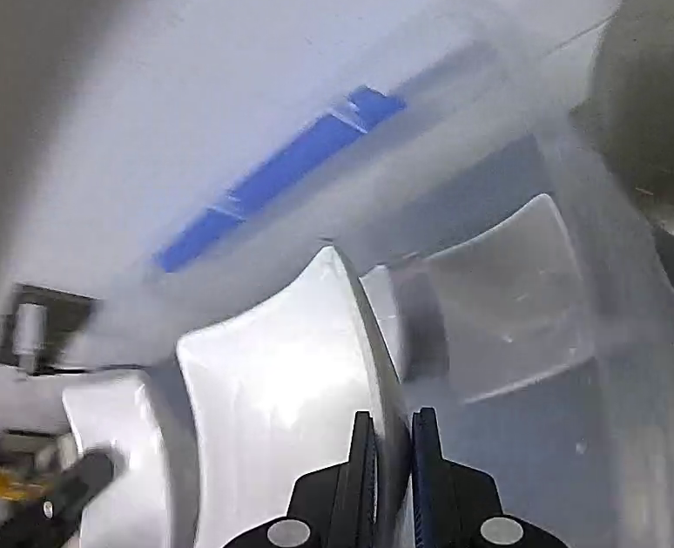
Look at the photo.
- How far off is the bin at (x=529, y=228) from whoever took this picture? Roughly is fine. Answer in a sentence.
- The distance between the lens and the bin at (x=529, y=228) is 286 millimeters.
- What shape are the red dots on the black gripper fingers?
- The dots are light grey, and round.
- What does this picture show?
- A black two-fingered gripper closes around the edge of a glossy white dish with curved sides, with other similar pieces nearby and a strip of blue tape on a translucent plastic container.
- Which of the spot at (x=80, y=208) and the spot at (x=541, y=512) is at the greater distance from the camera? Answer in a sentence.
- Of the two, the spot at (x=80, y=208) and the spot at (x=541, y=512), the farther is the spot at (x=80, y=208).
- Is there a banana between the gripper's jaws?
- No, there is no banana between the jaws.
